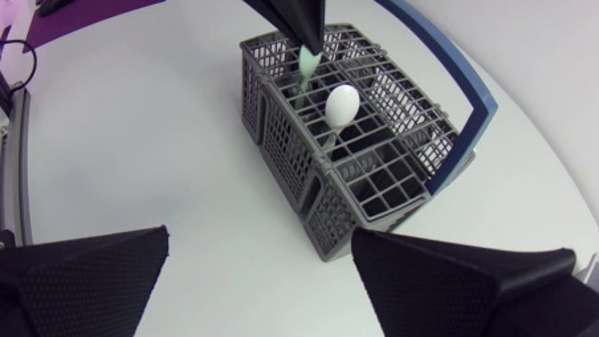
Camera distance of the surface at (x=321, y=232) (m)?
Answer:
around 0.281 m
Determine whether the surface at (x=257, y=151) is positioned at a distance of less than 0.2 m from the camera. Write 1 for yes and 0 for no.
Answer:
0
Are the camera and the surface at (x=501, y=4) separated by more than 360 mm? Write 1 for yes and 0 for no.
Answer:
1
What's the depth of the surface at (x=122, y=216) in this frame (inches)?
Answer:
around 11.3 in
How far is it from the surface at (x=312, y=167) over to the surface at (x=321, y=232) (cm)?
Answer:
around 7.2 cm
